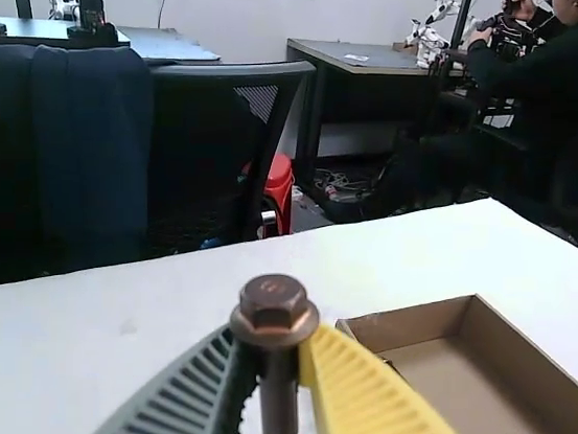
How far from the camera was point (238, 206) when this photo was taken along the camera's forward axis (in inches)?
35.35

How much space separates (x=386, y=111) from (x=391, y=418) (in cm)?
272.9

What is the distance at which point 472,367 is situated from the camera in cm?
46.1

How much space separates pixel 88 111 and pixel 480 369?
51.1cm

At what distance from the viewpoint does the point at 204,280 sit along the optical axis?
519 mm

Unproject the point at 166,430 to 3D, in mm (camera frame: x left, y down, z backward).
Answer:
(21, 37, -81)

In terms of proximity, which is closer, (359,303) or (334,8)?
(359,303)

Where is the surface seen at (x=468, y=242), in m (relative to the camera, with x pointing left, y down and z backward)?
(-0.272, 0.038, -0.707)

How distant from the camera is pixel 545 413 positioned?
407 mm

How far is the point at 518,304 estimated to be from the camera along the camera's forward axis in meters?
0.580

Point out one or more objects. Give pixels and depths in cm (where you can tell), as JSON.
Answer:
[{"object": "mesh office chair", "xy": [231, 131]}, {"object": "bolt", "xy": [274, 305], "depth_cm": 10.6}]

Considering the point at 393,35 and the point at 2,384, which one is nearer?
the point at 2,384

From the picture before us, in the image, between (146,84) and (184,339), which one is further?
(146,84)

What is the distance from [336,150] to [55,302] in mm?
2369

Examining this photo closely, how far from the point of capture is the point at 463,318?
48.8 cm

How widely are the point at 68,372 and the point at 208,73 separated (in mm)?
422

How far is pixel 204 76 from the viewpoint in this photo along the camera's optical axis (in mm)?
650

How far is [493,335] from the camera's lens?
0.455 meters
